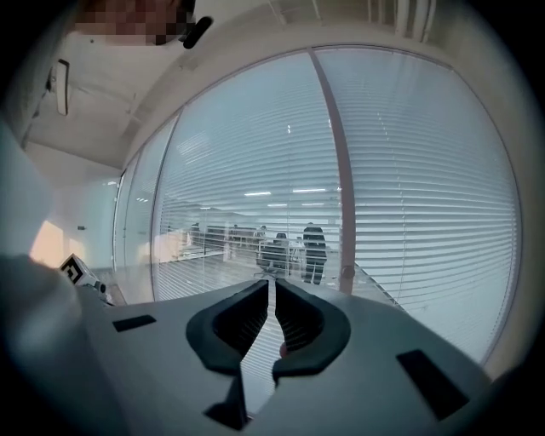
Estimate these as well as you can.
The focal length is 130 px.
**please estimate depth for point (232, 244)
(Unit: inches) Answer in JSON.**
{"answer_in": 17.3}

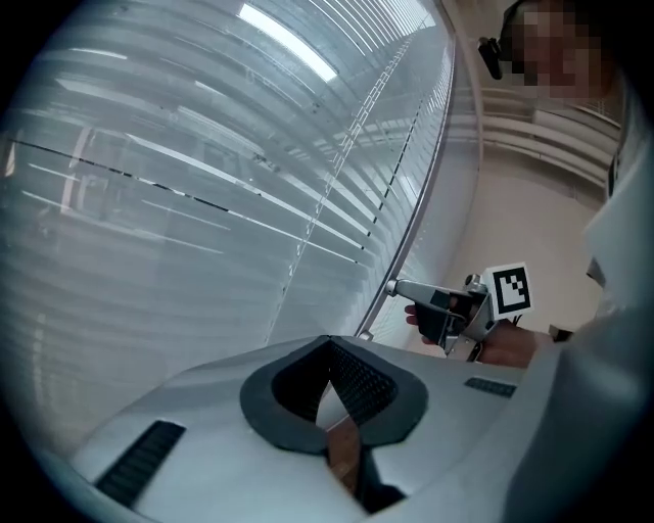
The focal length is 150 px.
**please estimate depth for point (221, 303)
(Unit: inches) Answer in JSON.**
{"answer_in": 5.4}

